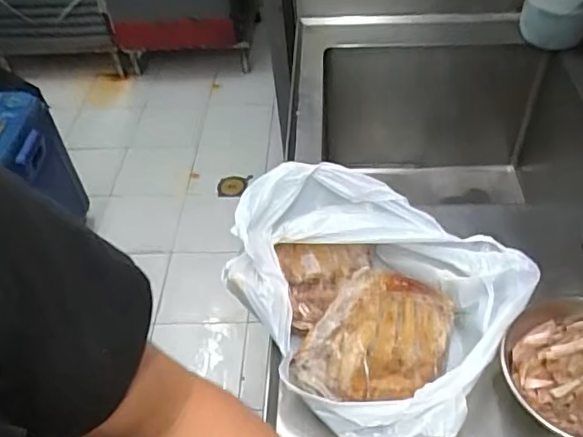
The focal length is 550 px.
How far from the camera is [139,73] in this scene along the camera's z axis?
2.80 metres

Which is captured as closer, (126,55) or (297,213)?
(297,213)

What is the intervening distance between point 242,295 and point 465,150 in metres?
0.96

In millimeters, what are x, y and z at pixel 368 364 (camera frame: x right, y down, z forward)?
(87, 165, 603)

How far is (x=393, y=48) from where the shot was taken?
1.23 m

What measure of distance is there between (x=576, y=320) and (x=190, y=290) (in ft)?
4.35

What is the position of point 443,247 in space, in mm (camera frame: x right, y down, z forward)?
(203, 38, 713)

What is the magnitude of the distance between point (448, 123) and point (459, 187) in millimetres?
176

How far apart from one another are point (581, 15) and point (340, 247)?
0.77 m

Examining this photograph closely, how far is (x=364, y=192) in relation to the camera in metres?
0.73

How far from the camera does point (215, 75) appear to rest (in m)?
2.67

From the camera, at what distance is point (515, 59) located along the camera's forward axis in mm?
1212

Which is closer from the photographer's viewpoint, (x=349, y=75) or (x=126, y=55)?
(x=349, y=75)

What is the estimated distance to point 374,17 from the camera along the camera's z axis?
1.29 m

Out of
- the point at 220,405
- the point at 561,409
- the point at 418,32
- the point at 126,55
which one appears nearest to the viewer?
the point at 220,405

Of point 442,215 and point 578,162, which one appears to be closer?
point 442,215

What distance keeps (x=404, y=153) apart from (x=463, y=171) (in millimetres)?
167

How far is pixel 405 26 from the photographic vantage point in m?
1.26

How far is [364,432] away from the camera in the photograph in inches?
22.39

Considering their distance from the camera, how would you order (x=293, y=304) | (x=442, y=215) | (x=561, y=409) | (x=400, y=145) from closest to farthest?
(x=561, y=409) → (x=293, y=304) → (x=442, y=215) → (x=400, y=145)

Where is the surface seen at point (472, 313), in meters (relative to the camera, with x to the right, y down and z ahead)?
(0.231, 0.120, 0.677)

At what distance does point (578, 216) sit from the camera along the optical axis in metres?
0.80

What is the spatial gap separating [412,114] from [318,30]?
312 mm
